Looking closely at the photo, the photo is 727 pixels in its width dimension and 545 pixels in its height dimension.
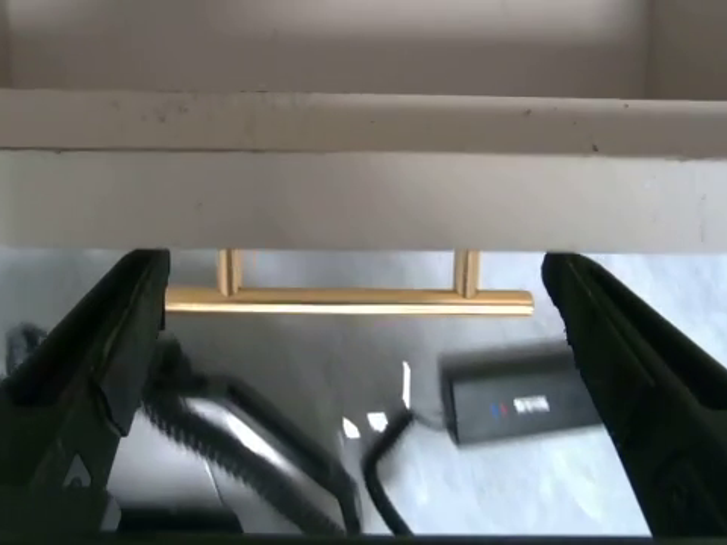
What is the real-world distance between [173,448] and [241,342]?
23.4cm

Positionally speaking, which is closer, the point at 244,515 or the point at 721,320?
the point at 244,515

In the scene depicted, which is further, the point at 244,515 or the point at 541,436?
the point at 541,436

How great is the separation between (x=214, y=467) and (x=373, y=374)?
0.289 m

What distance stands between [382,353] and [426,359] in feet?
0.195

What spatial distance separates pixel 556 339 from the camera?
0.687 meters

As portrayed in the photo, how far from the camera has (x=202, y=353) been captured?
0.635m

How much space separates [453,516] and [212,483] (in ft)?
1.419

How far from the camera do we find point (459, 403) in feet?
2.157

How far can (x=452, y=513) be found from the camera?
28.35 inches

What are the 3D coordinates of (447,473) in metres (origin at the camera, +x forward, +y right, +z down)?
(0.706, 0.116, 0.282)

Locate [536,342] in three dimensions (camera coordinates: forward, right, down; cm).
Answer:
(68.5, 23.1, 9.5)

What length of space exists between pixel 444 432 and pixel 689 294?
38.0cm

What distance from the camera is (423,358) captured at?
0.666 m

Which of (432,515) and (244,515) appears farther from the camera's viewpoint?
(432,515)

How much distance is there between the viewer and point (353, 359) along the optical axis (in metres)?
0.657

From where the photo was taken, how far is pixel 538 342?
68.5 centimetres

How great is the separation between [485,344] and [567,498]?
26.9 centimetres

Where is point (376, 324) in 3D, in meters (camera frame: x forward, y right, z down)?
(0.653, 0.015, 0.068)

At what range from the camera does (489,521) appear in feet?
2.387

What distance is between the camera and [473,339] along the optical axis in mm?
670
